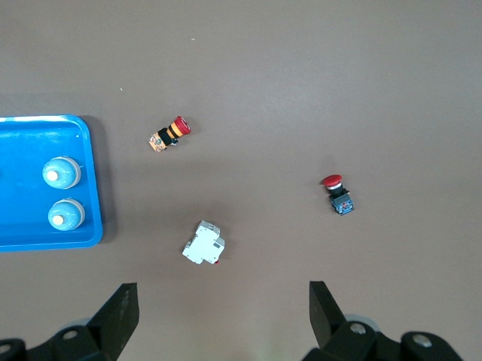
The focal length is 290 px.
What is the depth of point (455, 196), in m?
0.615
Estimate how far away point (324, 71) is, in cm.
56.0
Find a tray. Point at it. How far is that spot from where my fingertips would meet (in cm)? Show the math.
Where the fingertips would meet: at (223, 287), depth: about 16.4 cm
Tray: at (32, 141), depth: about 57.4 cm
Forward = object depth - fingertip depth = 57.4 - 16.4 = 41.0 cm
Right of the fingertips: about -40.7 cm
Down from the fingertips: about -14.1 cm
Distance = sqrt(forward^2 + right^2 + down^2) = sqrt(41.0^2 + (-40.7)^2 + (-14.1)^2) = 59.5 cm
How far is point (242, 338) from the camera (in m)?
0.672
